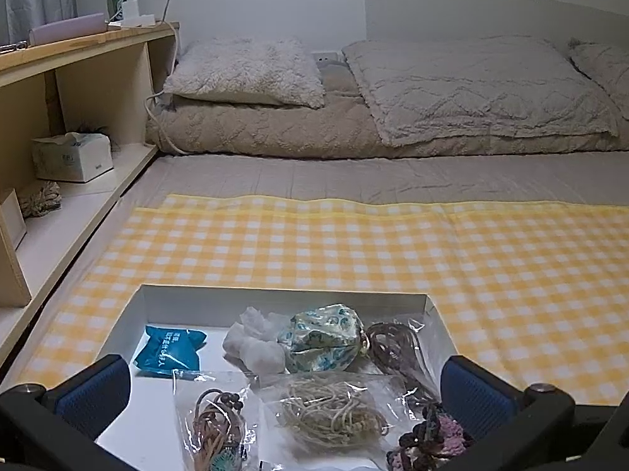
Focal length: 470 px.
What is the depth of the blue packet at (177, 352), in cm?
46.2
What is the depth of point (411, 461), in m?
0.306
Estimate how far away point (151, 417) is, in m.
0.383
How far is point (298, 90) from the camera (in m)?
1.071
